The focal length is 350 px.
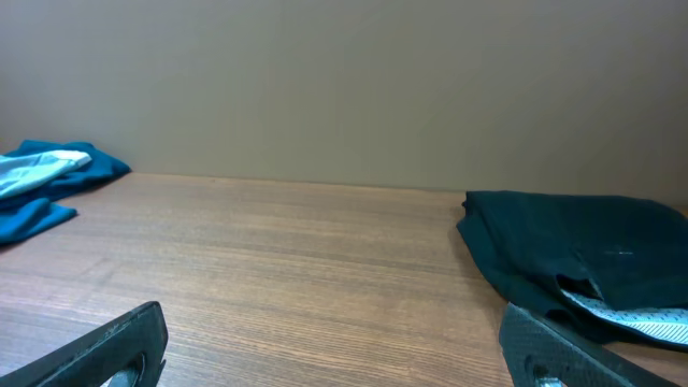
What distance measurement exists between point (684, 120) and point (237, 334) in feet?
2.137

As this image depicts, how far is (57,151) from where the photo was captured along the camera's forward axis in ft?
2.284

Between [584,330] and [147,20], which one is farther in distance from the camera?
[147,20]

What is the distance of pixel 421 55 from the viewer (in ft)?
1.691

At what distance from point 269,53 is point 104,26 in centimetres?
30.2

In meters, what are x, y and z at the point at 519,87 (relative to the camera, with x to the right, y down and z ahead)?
(0.264, -0.154, 0.510)

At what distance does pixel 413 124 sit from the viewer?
57.0cm

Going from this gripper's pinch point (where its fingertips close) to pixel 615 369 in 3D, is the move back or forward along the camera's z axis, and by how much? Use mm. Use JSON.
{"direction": "back", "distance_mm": 35}

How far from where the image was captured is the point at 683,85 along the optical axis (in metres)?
0.468

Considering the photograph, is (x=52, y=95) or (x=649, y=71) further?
(x=52, y=95)

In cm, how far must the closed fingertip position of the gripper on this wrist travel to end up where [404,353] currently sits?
24.9

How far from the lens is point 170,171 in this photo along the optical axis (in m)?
0.726

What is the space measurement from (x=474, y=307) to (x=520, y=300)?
1.96 inches

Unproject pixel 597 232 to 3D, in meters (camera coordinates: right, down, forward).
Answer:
(0.301, 0.047, 0.405)

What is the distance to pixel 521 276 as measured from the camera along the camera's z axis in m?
0.348

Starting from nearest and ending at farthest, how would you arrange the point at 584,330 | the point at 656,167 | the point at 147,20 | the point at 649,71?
1. the point at 584,330
2. the point at 649,71
3. the point at 656,167
4. the point at 147,20

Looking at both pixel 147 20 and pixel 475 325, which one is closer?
pixel 475 325

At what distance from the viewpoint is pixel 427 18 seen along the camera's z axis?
49.0 centimetres

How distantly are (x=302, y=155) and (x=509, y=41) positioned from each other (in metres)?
0.372

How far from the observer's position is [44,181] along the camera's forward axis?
61.6cm

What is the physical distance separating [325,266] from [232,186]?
1.018 feet

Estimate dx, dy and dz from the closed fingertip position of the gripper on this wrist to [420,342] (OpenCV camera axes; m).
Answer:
(0.075, 0.104, 0.227)

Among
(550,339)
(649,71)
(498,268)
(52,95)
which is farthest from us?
(52,95)

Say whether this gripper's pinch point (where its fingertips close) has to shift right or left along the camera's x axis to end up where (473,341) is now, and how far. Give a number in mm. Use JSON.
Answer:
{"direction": "right", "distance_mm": 123}

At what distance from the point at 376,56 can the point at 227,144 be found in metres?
0.323

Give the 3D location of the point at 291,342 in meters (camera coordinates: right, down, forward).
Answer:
(-0.046, 0.141, 0.326)

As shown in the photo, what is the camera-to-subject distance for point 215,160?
688mm
